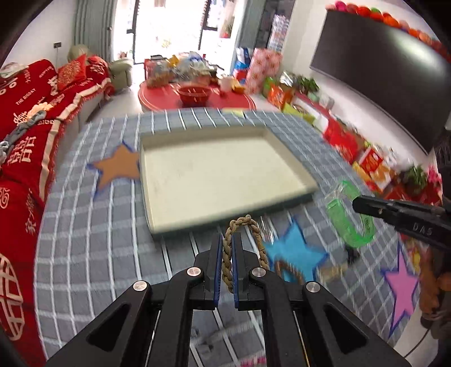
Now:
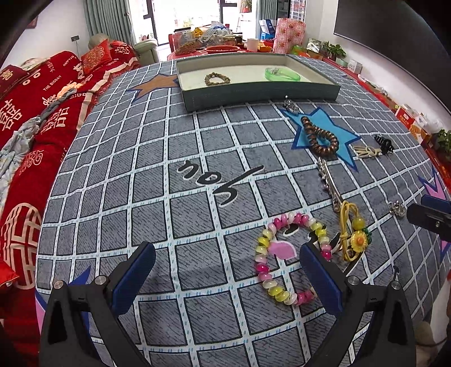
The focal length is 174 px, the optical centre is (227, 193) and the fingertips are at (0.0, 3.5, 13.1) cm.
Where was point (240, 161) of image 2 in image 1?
[215, 318]
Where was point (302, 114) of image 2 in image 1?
[276, 241]
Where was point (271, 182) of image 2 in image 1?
[241, 336]
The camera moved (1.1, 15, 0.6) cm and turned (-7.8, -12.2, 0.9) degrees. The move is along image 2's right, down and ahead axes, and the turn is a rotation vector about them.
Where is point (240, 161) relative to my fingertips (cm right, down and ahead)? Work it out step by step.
Match in image 1: (215, 318)
Lens distortion: too large to triangulate
Estimated depth ≈ 17.1 cm
Right of the camera = (x - centre x) * depth / focal length = (240 - 227) * 17.1 / 174 = 1.3 cm
Down from the camera = (y - centre y) * depth / focal length = (161 - 193) * 17.1 / 174 = -3.1 cm
Offset = (right, down, depth) - fingertips = (1.3, -3.1, 17.1) - (0.0, 3.5, 13.1) = (1.3, -6.6, 4.0) cm
Between the fingers? no
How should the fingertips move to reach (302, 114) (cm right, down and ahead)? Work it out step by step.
Match in image 1: (276, 241)
Lens distortion: too large to triangulate
Estimated depth ≈ 22.3 cm
Right of the camera ≈ 11.2 cm
Down from the camera ≈ -11.8 cm
Offset = (right, down, depth) - fingertips = (11.2, -11.8, 22.3) - (0.0, 3.5, 13.1) = (11.2, -15.3, 9.2) cm
Between the fingers? no
